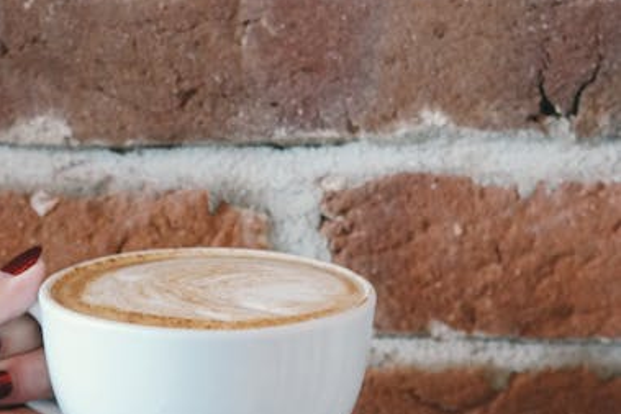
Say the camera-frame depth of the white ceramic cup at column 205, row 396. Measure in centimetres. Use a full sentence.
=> The camera sees the white ceramic cup at column 205, row 396 at a depth of 56.4 centimetres.
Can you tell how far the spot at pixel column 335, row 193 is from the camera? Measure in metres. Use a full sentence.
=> From the viewpoint of this photo, the spot at pixel column 335, row 193 is 0.711 metres away.
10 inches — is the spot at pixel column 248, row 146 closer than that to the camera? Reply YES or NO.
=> NO
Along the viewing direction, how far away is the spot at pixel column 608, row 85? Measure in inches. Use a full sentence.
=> The camera sees the spot at pixel column 608, row 85 at a depth of 27.5 inches.
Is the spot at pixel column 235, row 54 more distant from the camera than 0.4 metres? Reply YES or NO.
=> YES
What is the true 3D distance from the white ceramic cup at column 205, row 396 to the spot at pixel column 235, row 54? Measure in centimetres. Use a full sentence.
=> From the white ceramic cup at column 205, row 396 to the spot at pixel column 235, row 54 it is 18.6 centimetres.
